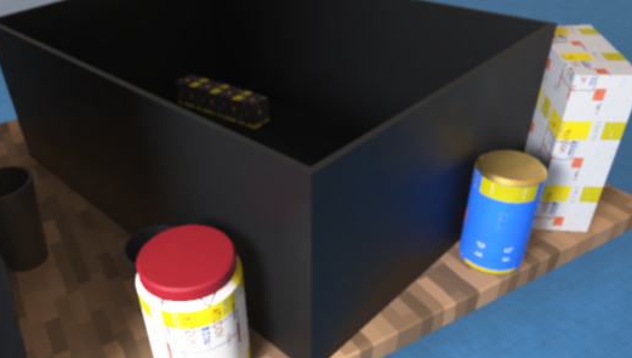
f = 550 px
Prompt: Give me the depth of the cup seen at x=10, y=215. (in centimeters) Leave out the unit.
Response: 55.9

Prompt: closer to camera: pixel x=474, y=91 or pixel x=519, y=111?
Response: pixel x=474, y=91

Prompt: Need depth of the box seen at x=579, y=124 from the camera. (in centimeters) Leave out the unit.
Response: 61.1

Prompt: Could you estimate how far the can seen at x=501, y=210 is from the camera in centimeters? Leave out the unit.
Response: 57.3

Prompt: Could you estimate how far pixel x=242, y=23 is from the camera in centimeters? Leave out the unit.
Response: 96.0

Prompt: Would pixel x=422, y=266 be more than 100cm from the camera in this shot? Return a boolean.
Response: false

